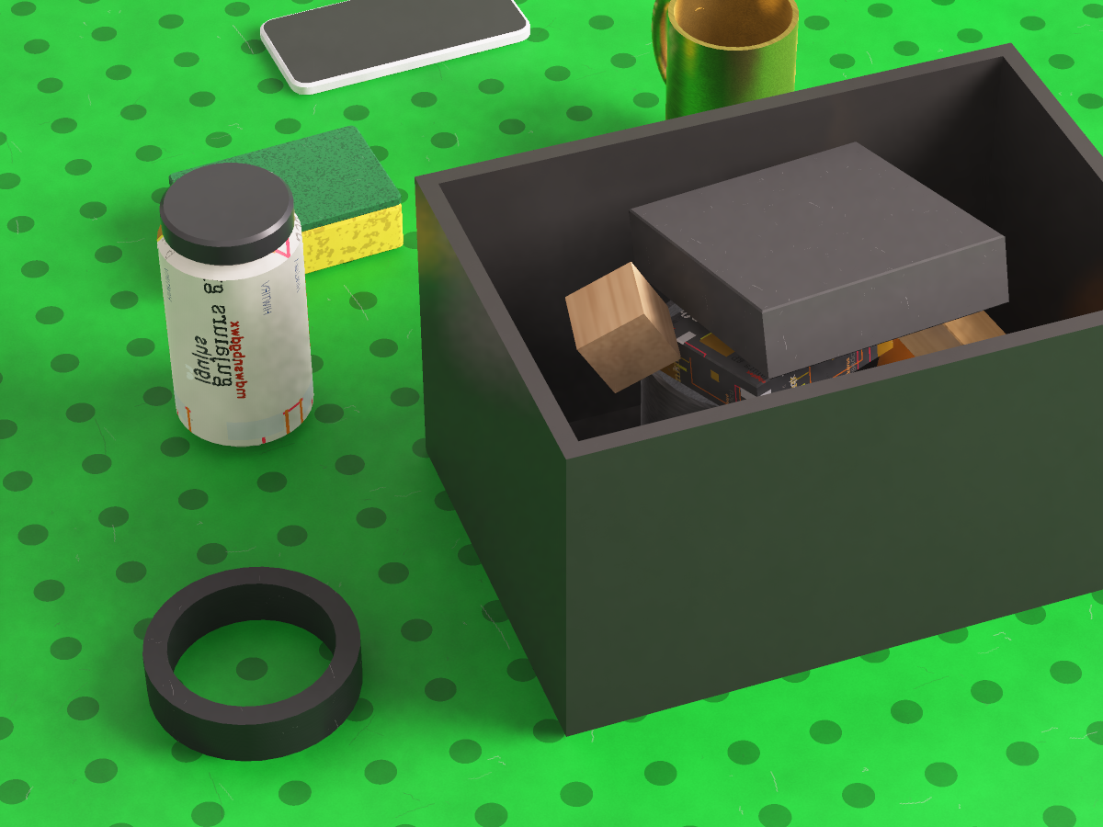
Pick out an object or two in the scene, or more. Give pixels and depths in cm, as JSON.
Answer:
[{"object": "box", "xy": [818, 258], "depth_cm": 138.3}, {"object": "phone", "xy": [385, 38], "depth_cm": 179.6}]

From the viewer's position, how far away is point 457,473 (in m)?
1.501

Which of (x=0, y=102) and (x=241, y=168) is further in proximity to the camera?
(x=0, y=102)

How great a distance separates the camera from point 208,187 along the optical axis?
149.7 cm

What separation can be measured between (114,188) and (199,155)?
5.2 centimetres

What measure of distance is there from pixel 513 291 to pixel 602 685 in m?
0.205

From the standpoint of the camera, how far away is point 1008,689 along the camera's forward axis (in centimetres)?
143.6

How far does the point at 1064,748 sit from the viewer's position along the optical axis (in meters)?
1.410

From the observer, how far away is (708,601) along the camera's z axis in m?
1.390

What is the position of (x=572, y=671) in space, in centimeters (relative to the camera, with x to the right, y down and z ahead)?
(0.9, 11.3, 138.8)

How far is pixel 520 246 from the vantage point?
58.21 inches

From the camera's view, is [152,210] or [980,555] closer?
[980,555]

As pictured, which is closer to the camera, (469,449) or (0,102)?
(469,449)

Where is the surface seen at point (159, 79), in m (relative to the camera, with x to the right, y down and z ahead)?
(-0.220, -0.188, 1.781)

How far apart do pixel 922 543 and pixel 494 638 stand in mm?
202

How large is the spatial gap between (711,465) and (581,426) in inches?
9.25

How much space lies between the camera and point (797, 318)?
1.353 m

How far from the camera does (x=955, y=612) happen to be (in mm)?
1455
